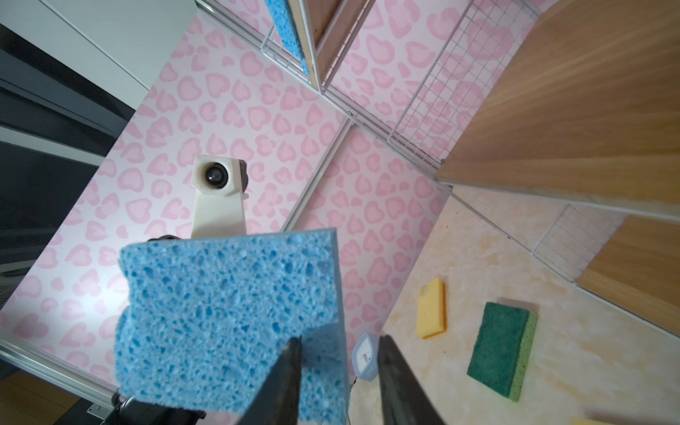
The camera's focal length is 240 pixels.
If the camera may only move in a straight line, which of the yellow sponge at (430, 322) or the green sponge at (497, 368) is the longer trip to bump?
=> the yellow sponge
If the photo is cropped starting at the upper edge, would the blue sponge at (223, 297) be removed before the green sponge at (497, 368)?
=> yes
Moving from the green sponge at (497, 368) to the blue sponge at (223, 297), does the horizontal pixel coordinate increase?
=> no
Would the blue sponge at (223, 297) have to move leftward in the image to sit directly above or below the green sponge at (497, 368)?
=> no
